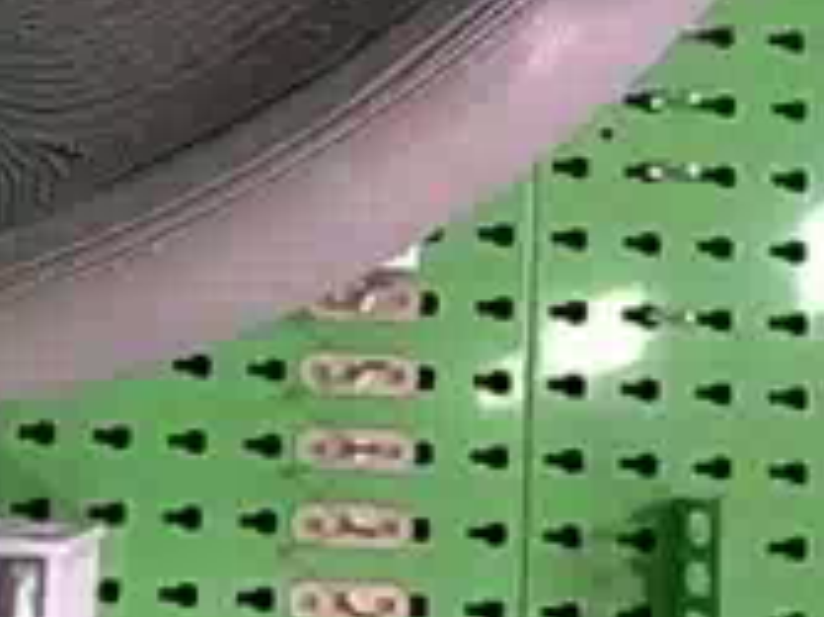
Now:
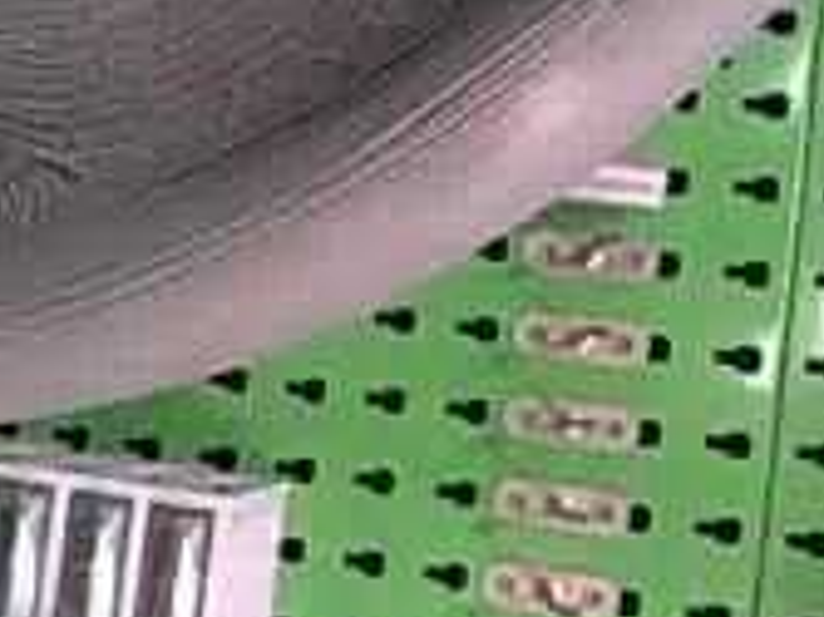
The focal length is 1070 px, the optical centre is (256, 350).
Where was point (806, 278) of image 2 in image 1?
[542, 310]
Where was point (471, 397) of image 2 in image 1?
[265, 433]
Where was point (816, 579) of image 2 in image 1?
[568, 568]
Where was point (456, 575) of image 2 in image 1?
[264, 597]
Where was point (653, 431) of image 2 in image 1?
[426, 451]
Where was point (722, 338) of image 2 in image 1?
[478, 365]
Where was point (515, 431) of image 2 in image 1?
[307, 461]
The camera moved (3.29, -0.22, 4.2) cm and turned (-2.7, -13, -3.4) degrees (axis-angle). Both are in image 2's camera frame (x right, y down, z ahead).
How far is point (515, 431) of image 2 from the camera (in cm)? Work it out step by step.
In image 1: (307, 461)
Lens distortion: small
With the camera's turn undone = (307, 461) rotated by (2.7, 13, 3.4) degrees = (551, 424)
Parallax in x = 551 - 515 = 36 px
Pixels from centre = 551 - 256 = 295 px
Depth = (focal length * move right - pixels from centre * move ahead) / parallax = (1070 * 3.29 - 295 * 4.2) / 36 = (3520.3 - 1239) / 36 = 2281.3 / 36 = 63.4 cm
